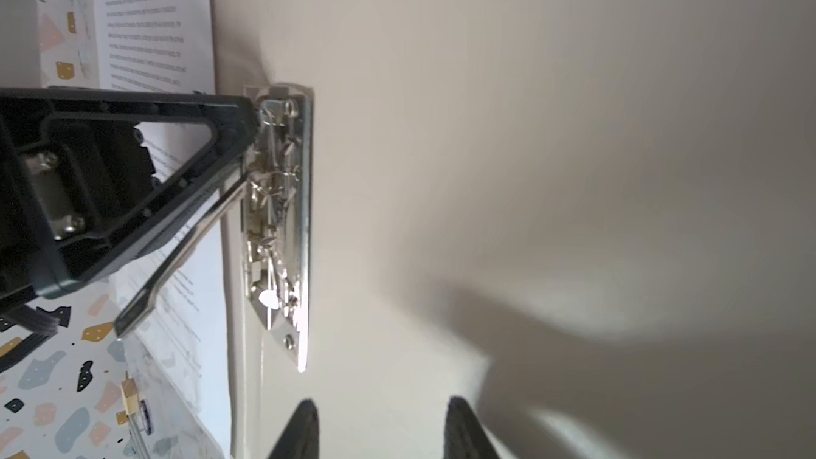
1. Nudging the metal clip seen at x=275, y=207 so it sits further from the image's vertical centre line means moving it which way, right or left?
left
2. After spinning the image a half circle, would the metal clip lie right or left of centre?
right
